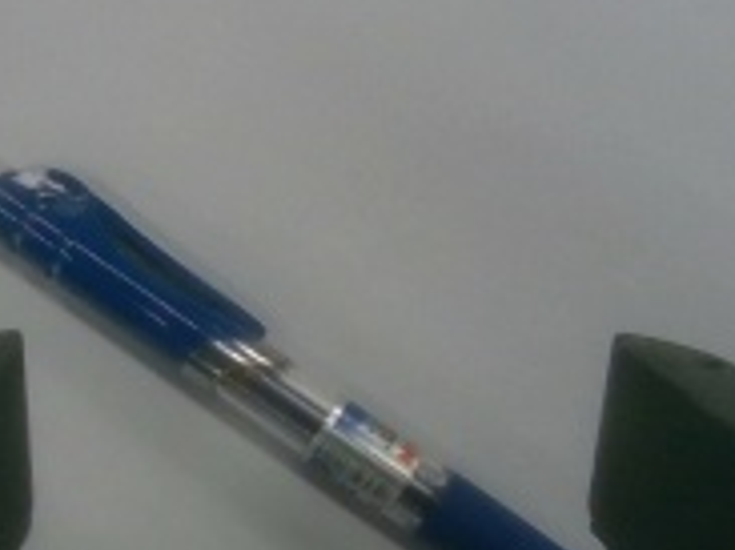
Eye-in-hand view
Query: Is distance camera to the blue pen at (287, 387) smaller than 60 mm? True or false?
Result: False.
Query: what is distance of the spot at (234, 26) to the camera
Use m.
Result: 0.160 m.
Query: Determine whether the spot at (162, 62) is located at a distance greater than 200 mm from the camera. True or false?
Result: False.
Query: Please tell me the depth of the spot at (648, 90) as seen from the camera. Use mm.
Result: 168 mm.
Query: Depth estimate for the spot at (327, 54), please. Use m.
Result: 0.161 m.
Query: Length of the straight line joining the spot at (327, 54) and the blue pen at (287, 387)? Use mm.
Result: 64 mm.
